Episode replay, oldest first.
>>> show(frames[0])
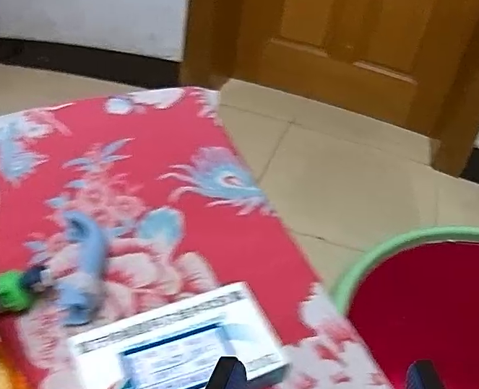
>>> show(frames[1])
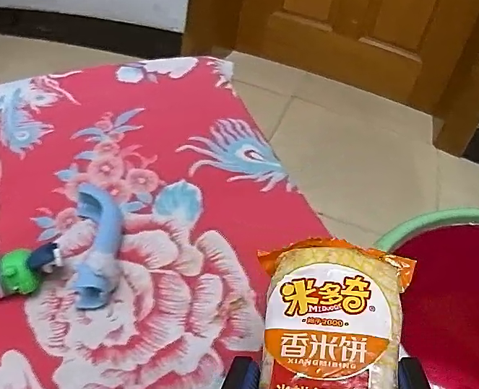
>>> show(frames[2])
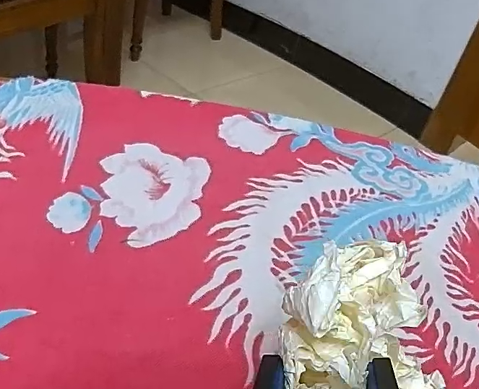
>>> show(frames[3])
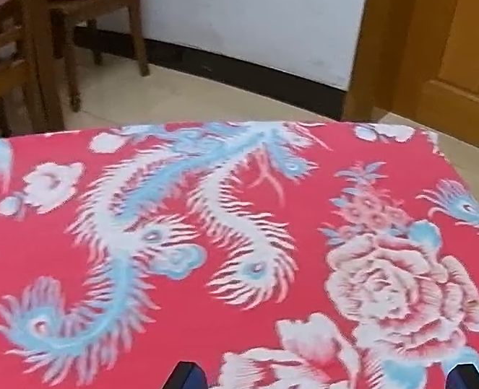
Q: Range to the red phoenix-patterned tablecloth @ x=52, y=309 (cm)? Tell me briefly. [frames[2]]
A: 16.4 centimetres from the camera.
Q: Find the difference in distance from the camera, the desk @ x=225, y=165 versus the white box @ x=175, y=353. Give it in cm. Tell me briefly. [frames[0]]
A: Just about 14.2 centimetres.
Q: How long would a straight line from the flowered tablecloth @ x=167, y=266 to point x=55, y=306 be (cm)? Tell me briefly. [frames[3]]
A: Close to 8.3 centimetres.
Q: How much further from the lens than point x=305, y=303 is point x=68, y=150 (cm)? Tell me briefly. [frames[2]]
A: 12.5 centimetres behind.
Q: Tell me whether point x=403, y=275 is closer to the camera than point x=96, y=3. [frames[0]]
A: yep
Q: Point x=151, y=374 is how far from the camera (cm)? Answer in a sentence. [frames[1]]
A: It's roughly 17.8 centimetres from the lens.
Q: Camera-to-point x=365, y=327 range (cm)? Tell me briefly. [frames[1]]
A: Depth: 11.1 centimetres.
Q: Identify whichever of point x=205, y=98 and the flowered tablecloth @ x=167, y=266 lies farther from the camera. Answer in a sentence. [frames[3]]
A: Point x=205, y=98 is further away.
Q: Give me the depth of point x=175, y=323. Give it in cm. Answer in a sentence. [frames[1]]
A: I'd say 19.8 centimetres.
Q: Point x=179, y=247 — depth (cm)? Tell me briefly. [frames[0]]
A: Looks like 25.9 centimetres.
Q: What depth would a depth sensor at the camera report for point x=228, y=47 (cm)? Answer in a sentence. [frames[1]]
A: The depth is 155.7 centimetres.
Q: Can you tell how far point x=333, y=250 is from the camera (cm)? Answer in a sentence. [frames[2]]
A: Point x=333, y=250 sits about 13.1 centimetres away.
